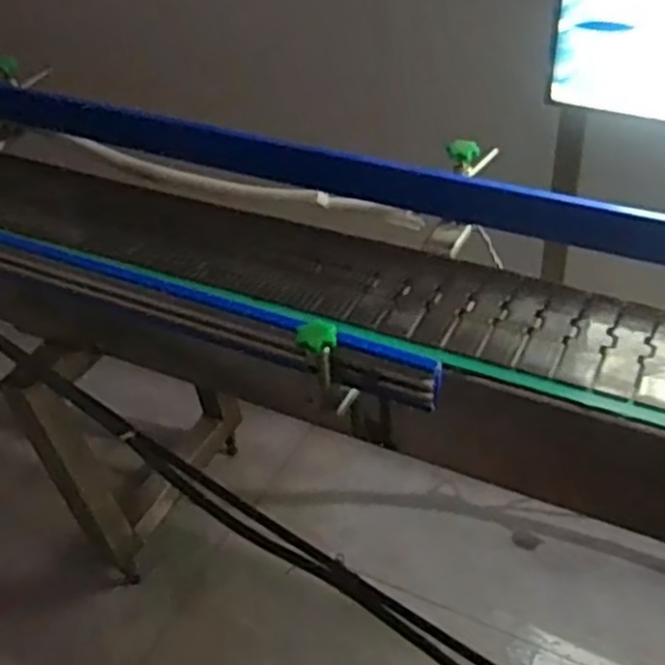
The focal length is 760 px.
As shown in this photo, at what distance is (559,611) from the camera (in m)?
1.270

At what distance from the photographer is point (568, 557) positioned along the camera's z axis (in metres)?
1.310

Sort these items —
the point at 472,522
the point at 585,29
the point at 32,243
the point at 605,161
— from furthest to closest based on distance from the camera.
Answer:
the point at 472,522
the point at 605,161
the point at 585,29
the point at 32,243

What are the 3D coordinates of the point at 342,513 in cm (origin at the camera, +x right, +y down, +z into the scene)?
(2.3, 35.2, 144.5)

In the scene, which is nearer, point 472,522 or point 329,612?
point 329,612

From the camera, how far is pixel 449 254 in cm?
92.6

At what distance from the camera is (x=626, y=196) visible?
4.071ft

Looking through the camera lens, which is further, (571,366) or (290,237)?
(290,237)

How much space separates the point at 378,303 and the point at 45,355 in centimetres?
50.9

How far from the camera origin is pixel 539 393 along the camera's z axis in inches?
28.66

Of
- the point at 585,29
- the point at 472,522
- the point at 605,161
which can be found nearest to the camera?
the point at 585,29

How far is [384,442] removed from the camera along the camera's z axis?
0.889 meters

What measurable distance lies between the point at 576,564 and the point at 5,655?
97.4 centimetres

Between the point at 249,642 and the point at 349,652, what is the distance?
0.161 meters

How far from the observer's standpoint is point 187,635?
1.231m

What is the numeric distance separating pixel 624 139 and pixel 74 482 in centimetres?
100.4

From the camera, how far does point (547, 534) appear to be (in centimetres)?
134.5

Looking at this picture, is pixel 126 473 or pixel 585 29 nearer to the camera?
pixel 585 29

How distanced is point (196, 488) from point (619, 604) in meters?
0.758

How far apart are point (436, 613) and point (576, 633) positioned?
0.815 feet

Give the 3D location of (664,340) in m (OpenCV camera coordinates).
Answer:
(0.345, 0.010, 0.768)

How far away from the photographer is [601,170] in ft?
4.069

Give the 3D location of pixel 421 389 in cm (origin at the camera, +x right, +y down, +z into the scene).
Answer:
(8.2, 5.3, 68.4)
